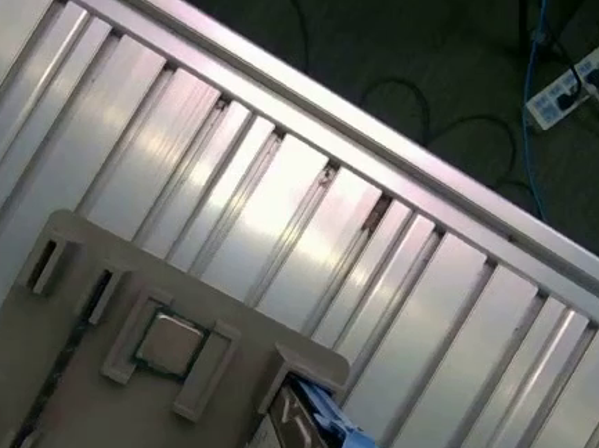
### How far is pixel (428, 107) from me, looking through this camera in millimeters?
1254 mm

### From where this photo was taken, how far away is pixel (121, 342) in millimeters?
311 mm

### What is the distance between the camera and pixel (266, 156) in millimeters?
356 mm

